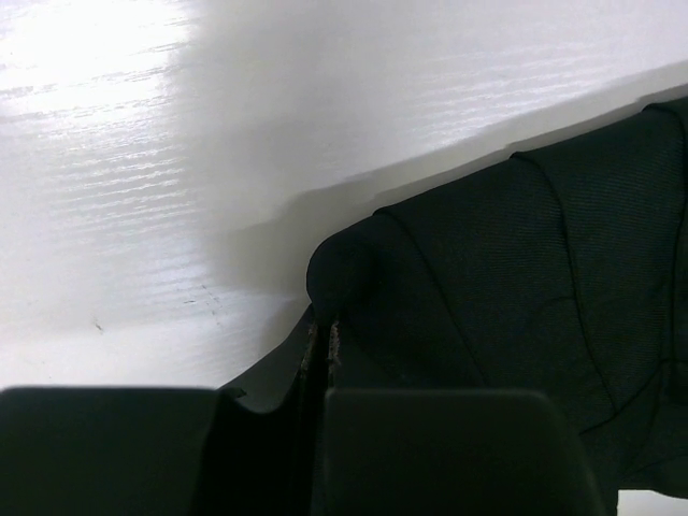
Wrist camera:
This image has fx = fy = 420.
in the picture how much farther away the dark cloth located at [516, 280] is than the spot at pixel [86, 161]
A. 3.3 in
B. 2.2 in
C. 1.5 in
C.
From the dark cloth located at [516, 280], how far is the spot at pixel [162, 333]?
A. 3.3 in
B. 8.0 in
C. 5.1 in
C.
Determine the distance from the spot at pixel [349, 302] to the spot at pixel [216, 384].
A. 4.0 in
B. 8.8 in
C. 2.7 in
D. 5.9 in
C.
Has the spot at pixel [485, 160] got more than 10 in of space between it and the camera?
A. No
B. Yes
A.
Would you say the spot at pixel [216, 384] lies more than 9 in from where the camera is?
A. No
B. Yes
A.
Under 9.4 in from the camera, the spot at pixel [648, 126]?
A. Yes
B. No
A.
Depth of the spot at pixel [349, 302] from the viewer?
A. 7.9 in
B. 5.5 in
B.
